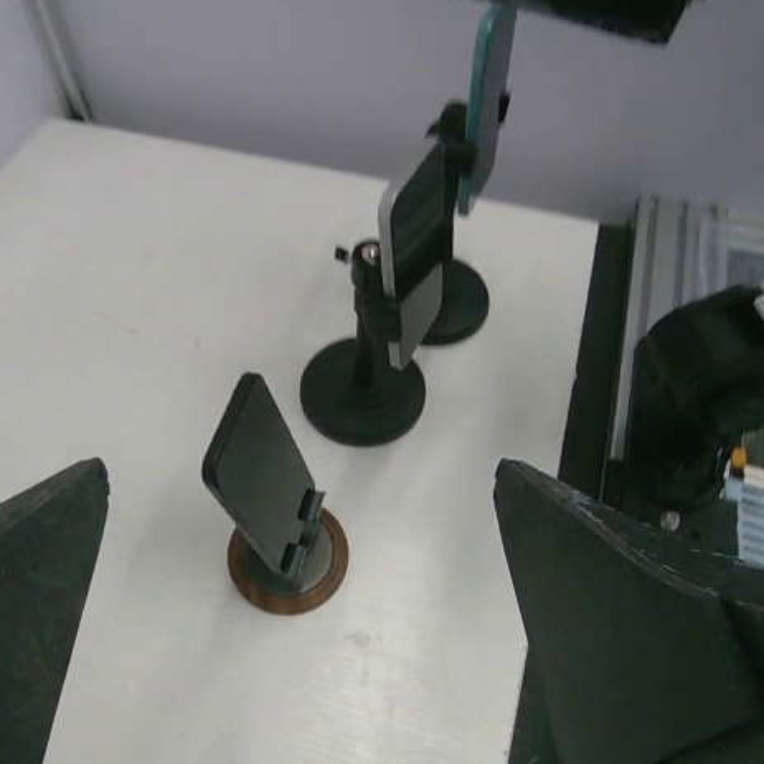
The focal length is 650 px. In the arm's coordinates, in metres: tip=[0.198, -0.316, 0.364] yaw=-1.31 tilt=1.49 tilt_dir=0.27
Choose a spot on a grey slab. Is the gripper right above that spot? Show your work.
Grey slab: pixel (411, 241)
Where the gripper would land: (327, 719)
Gap right in the picture ≈ 0.058 m
Gap up in the picture ≈ 0.228 m
Picture right, in the arm's axes = (cos(yaw), sin(yaw)) = (cos(-1.31), sin(-1.31)) = (0.258, -0.966)
Picture up, in the arm's axes = (-sin(yaw), cos(yaw)) = (0.966, 0.258)
Move = gap right × picture right + gap up × picture up = 0.058 × (0.258, -0.966) + 0.228 × (0.966, 0.258) = (0.235, 0.003) m
Goal = tip + move = (0.198, -0.316) + (0.235, 0.003) = (0.433, -0.313) m
Distance to move = √(0.235² + 0.003²) = 0.235 m
Lined up (within 0.02 m)? 0.235 ≥ 0.02, so no
